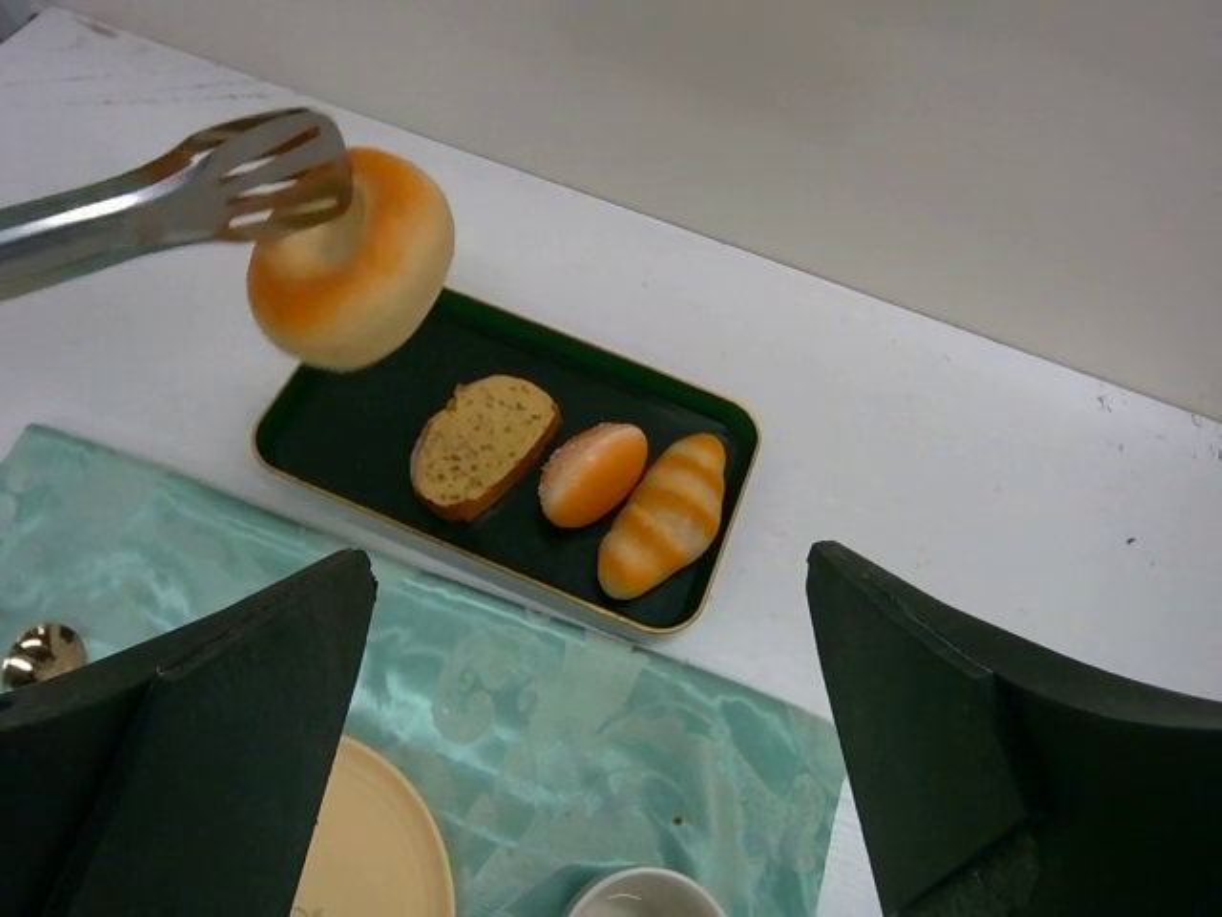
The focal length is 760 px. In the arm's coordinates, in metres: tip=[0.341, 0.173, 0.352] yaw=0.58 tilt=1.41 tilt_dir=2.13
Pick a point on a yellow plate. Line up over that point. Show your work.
Yellow plate: pixel (375, 860)
Spot straight below the gripper: (544, 786)
Offset right in the picture ≈ -0.088 m
Offset up in the picture ≈ -0.038 m
Picture right, in the arm's axes = (cos(yaw), sin(yaw)) = (cos(0.58), sin(0.58)) = (0.836, 0.548)
Picture up, in the arm's axes = (-sin(yaw), cos(yaw)) = (-0.548, 0.836)
Move = offset right × picture right + offset up × picture up = -0.088 × (0.836, 0.548) + (-0.038) × (-0.548, 0.836) = (-0.053, -0.080) m
Target = tip + move = (0.341, 0.173) + (-0.053, -0.080) = (0.288, 0.093) m
Length of the move = √((-0.053)² + (-0.080)²) = 0.096 m
Lined up to begin with (within 0.02 m)? 0.096 ≥ 0.02, so no
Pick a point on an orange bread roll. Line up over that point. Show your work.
Orange bread roll: pixel (340, 291)
Spot straight below the gripper: (544, 786)
Offset right in the picture ≈ -0.089 m
Offset up in the picture ≈ 0.145 m
Picture right, in the arm's axes = (cos(yaw), sin(yaw)) = (cos(0.58), sin(0.58)) = (0.836, 0.548)
Picture up, in the arm's axes = (-sin(yaw), cos(yaw)) = (-0.548, 0.836)
Move = offset right × picture right + offset up × picture up = -0.089 × (0.836, 0.548) + 0.145 × (-0.548, 0.836) = (-0.154, 0.072) m
Target = tip + move = (0.341, 0.173) + (-0.154, 0.072) = (0.187, 0.245) m
Length of the move = √((-0.154)² + 0.072²) = 0.170 m
Lined up to begin with (within 0.02 m)? 0.170 ≥ 0.02, so no
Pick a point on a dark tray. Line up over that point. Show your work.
Dark tray: pixel (337, 434)
Spot straight below the gripper: (544, 786)
Offset right in the picture ≈ -0.148 m
Offset up in the picture ≈ 0.220 m
Picture right, in the arm's axes = (cos(yaw), sin(yaw)) = (cos(0.58), sin(0.58)) = (0.836, 0.548)
Picture up, in the arm's axes = (-sin(yaw), cos(yaw)) = (-0.548, 0.836)
Move = offset right × picture right + offset up × picture up = -0.148 × (0.836, 0.548) + 0.220 × (-0.548, 0.836) = (-0.244, 0.103) m
Target = tip + move = (0.341, 0.173) + (-0.244, 0.103) = (0.097, 0.276) m
Length of the move = √((-0.244)² + 0.103²) = 0.265 m
Lined up to begin with (within 0.02 m)? 0.265 ≥ 0.02, so no
